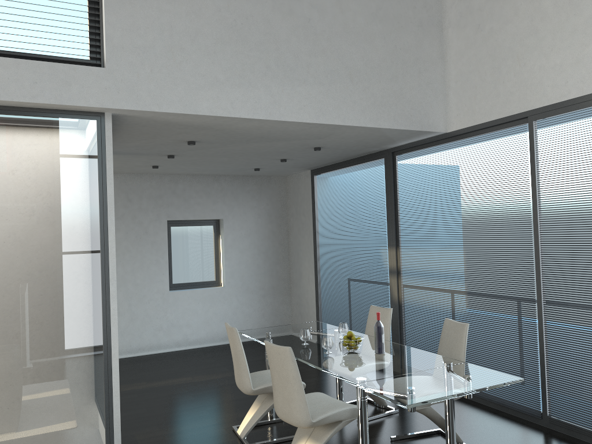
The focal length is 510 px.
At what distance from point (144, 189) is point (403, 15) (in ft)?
14.9

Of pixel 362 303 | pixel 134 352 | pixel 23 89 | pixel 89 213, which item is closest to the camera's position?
pixel 23 89

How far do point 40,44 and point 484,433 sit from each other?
182 inches

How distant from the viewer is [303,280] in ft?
27.2

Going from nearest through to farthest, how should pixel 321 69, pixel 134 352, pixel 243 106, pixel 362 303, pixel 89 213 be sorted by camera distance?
pixel 89 213, pixel 243 106, pixel 321 69, pixel 362 303, pixel 134 352

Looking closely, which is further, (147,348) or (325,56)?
(147,348)

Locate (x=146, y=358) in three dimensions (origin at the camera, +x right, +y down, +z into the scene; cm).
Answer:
(-215, 197, 738)

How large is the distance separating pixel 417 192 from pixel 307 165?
7.04ft

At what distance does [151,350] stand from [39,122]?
4755 mm

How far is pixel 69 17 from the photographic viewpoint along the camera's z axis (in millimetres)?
3876

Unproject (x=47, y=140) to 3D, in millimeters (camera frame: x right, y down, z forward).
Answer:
(-1825, -597, 3769)

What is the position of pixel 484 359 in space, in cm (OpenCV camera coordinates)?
(181, 133, 494)

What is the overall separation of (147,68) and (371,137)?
2441 mm

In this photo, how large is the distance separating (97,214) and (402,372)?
2.52m

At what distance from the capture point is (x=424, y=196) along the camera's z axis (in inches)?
222

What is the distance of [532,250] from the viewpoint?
14.6 feet

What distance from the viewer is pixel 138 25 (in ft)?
12.9

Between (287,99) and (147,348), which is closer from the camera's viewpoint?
(287,99)

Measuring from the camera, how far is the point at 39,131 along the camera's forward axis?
3.75 meters

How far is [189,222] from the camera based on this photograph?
8.22m

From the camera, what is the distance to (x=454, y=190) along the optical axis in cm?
528

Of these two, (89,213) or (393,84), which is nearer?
(89,213)

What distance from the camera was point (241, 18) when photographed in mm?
4322
